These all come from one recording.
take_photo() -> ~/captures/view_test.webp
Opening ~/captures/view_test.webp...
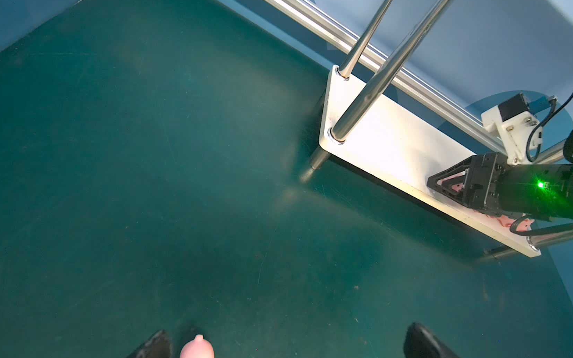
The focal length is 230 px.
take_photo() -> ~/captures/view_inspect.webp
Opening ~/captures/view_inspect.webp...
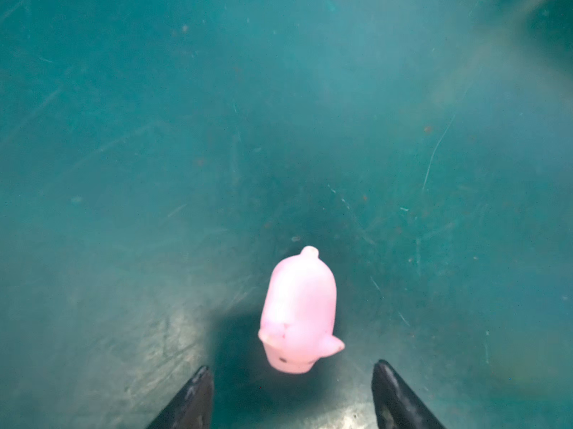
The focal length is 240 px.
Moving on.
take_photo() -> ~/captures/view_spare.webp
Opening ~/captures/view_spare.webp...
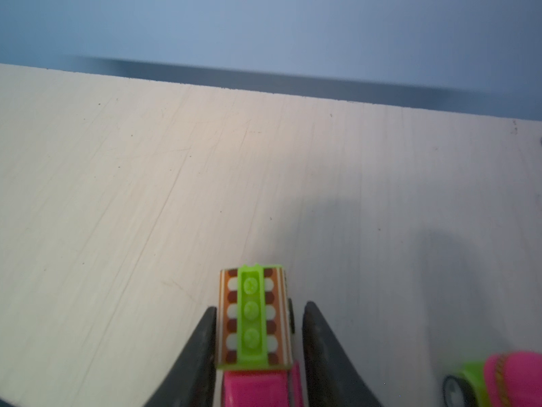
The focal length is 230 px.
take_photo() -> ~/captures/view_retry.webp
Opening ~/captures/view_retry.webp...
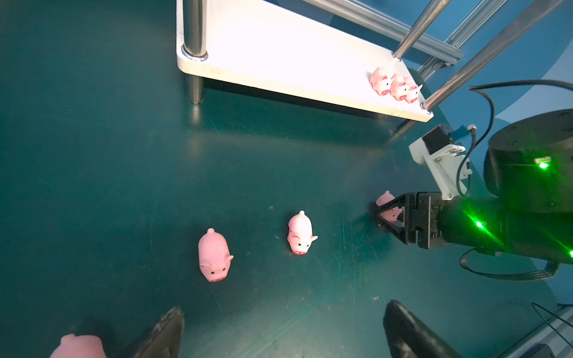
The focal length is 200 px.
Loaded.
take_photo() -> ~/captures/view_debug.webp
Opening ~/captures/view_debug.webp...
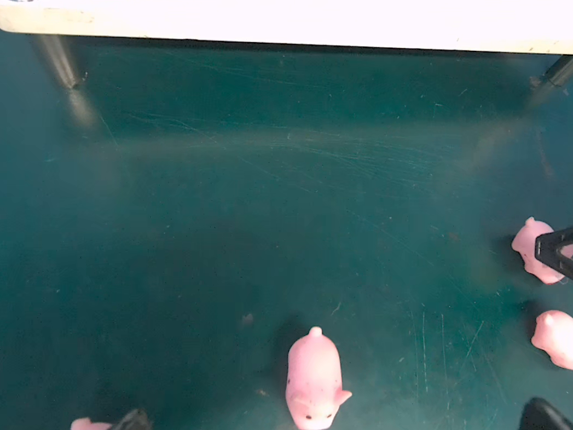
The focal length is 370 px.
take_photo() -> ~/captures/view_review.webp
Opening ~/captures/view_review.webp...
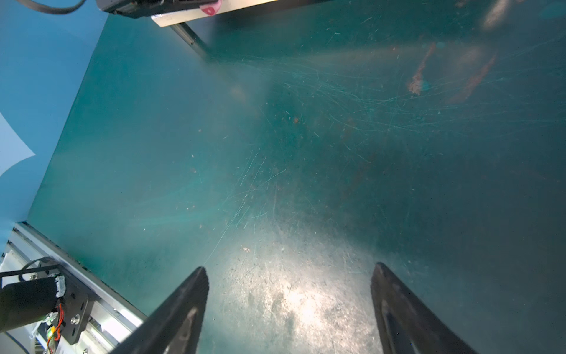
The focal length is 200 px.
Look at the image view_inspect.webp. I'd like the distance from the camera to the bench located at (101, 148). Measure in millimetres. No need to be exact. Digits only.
116
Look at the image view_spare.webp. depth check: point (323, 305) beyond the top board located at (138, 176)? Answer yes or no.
No
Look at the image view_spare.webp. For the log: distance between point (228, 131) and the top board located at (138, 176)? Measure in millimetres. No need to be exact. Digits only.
66
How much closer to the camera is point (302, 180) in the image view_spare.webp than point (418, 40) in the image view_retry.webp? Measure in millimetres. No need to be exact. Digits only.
421
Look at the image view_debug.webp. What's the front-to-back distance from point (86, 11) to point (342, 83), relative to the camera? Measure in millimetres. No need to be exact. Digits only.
100
